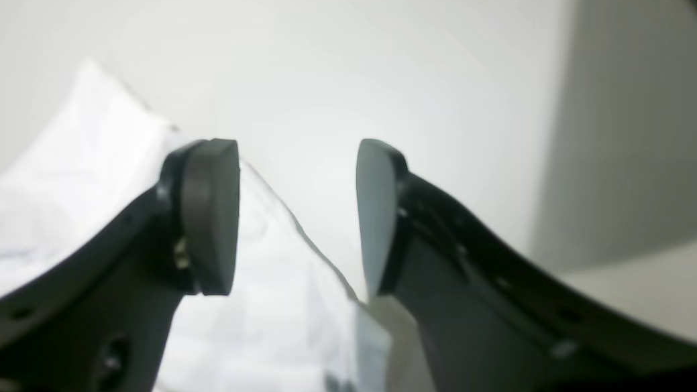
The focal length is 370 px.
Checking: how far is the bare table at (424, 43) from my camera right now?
Approximately 10.3 inches
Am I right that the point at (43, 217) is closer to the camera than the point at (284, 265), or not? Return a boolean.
False
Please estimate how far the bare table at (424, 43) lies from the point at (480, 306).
Approximately 9.3 inches
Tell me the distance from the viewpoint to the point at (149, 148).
Approximately 12.1 inches
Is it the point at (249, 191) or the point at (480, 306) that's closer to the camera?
The point at (480, 306)
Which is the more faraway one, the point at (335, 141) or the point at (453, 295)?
The point at (335, 141)
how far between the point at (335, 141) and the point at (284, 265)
Approximately 3.8 inches
